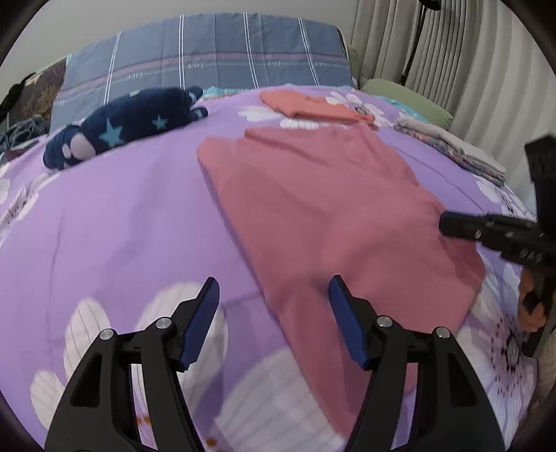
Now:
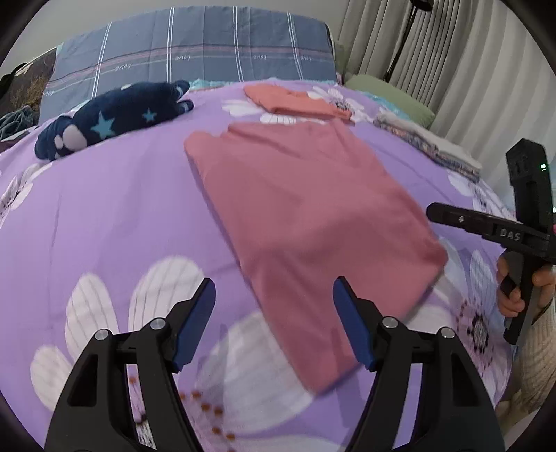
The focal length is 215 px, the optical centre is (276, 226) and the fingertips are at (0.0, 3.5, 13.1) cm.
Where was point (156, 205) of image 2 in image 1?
[166, 221]
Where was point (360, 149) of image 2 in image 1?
[390, 155]
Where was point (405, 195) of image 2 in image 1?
[441, 206]
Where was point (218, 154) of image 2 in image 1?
[235, 163]
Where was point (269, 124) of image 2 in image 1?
[290, 128]
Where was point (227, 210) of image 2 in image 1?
[247, 228]
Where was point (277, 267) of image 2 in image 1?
[305, 296]
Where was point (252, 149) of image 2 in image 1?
[272, 155]
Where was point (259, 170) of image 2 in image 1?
[282, 180]
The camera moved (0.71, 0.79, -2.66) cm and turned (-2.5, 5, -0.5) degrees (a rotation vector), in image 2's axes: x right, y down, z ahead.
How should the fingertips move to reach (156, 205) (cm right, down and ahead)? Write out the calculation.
In image 1: (166, 221)
Lens distortion: too large to triangulate
Estimated depth ≈ 18.0 cm
Right of the camera ≈ -11.3 cm
Down from the camera ≈ -2.0 cm
From the fingertips = (right, down, depth) - fingertips = (-11.3, -2.0, 18.0) - (0.0, 3.5, 13.1) = (-11.3, -5.5, 4.9) cm
Between the fingers? no
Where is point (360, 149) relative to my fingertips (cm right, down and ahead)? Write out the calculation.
In image 1: (390, 155)
Lens distortion: too large to triangulate
Estimated depth ≈ 25.5 cm
Right of the camera ≈ 11.1 cm
Down from the camera ≈ -10.1 cm
From the fingertips = (right, down, depth) - fingertips = (11.1, -10.1, 25.5) - (0.0, 3.5, 13.1) = (11.1, -13.6, 12.4) cm
Between the fingers? no
